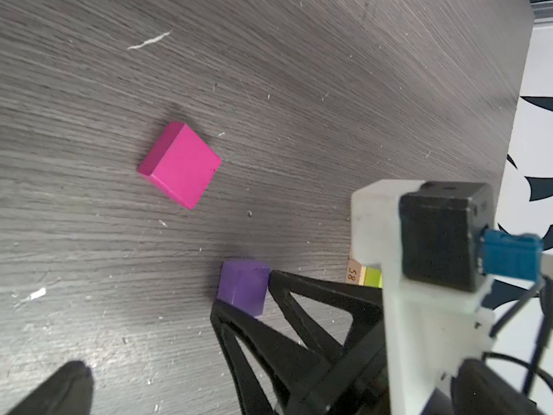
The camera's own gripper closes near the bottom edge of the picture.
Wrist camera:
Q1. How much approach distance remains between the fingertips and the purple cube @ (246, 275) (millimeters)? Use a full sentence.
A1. Depth-wise, along the approach, the purple cube @ (246, 275) lies in front of the fingers by 113 millimeters.

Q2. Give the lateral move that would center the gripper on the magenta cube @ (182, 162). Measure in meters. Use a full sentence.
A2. I need to move sideways to line up with the magenta cube @ (182, 162), and the move is 0.040 meters left.

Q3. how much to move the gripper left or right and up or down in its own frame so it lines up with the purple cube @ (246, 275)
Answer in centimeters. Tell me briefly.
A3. The gripper should go 1.2 centimeters left and 6.6 centimeters down.

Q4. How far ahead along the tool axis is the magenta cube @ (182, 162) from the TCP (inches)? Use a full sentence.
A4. Along the tool axis, the magenta cube @ (182, 162) sits beyond the tool tip by 4.1 inches.

